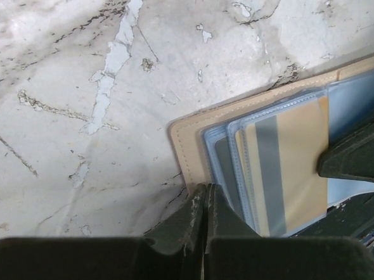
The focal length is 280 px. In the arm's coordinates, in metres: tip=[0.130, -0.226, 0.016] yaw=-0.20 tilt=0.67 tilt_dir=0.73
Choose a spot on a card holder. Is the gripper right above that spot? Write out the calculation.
Card holder: pixel (182, 142)
Where the gripper would land: (204, 184)
Error right in the picture ≈ -0.012 m
Error up in the picture ≈ 0.027 m
Picture right, in the arm's axes = (cos(yaw), sin(yaw)) = (cos(-0.20), sin(-0.20)) = (0.980, -0.199)
Picture up, in the arm's axes = (-sin(yaw), cos(yaw)) = (0.199, 0.980)
Move = error right × picture right + error up × picture up = -0.012 × (0.980, -0.199) + 0.027 × (0.199, 0.980) = (-0.006, 0.029) m
Goal = tip + move = (0.130, -0.226) + (-0.006, 0.029) = (0.124, -0.197) m
Distance to move = √((-0.006)² + 0.029²) = 0.030 m
Lined up (within 0.02 m)? 0.030 ≥ 0.02, so no
